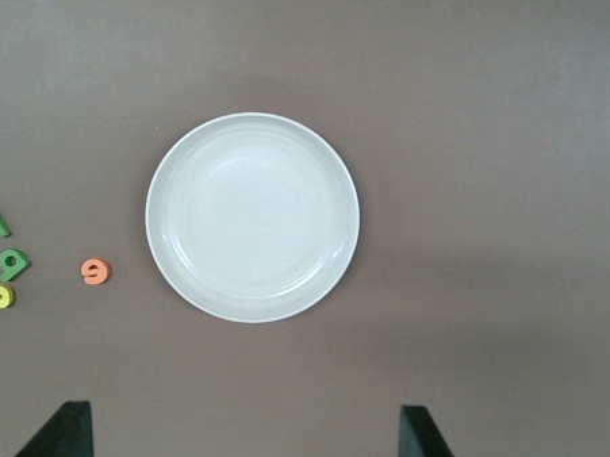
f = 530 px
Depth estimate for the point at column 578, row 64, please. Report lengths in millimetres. 495 mm.
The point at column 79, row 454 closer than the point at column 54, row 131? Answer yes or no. Yes.
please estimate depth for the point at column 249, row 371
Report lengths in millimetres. 538 mm.
